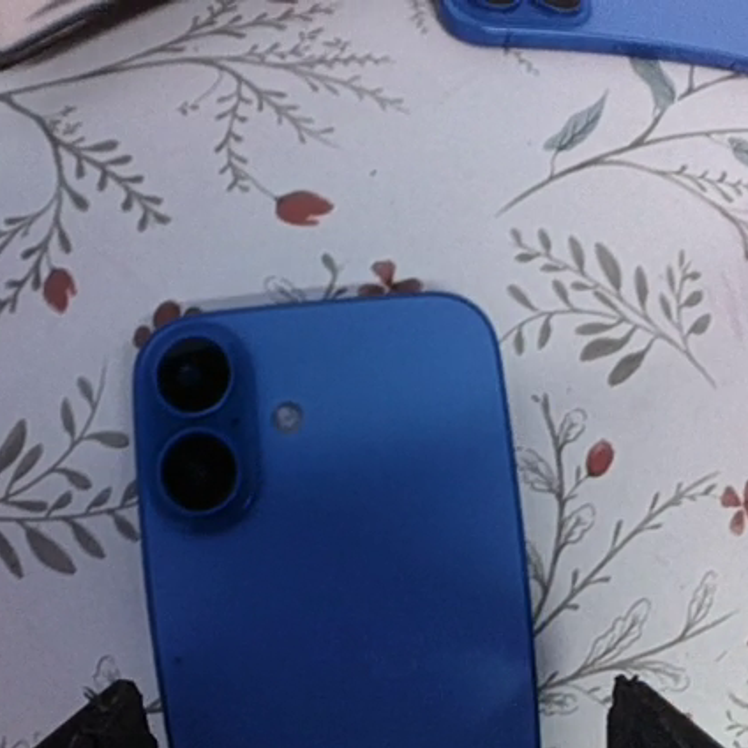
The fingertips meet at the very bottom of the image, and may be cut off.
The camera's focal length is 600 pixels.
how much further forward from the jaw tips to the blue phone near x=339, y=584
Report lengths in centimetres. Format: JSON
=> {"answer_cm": 2.1}
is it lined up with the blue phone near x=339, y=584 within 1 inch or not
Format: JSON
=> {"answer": true}
